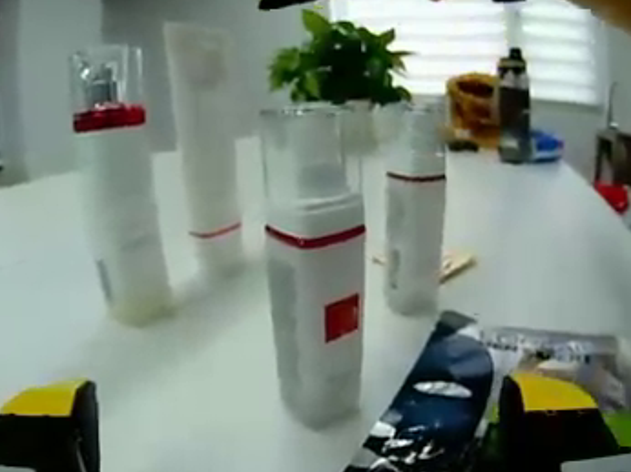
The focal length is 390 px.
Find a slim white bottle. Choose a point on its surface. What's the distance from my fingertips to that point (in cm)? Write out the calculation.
Where the fingertips would meet: pixel (281, 357), depth ≈ 12.4 cm
Slim white bottle: pixel (418, 212), depth ≈ 20.0 cm
Ahead = object depth − fingertip depth = 20.0 − 12.4 = 7.6 cm
Right of the fingertips ≈ 7.2 cm
Down from the fingertips ≈ -4.8 cm
Total distance = √(ahead² + right² + down²) = √(7.6² + 7.2² + (-4.8)²) = 11.5 cm
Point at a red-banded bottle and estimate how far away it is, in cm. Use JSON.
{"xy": [316, 276], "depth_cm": 12.0}
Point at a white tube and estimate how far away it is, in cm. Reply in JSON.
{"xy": [203, 157], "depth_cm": 26.3}
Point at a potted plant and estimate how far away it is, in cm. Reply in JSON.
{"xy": [340, 59], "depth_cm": 88.0}
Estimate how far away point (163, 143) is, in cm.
328.5
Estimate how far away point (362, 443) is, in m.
0.13
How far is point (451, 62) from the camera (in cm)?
207.0
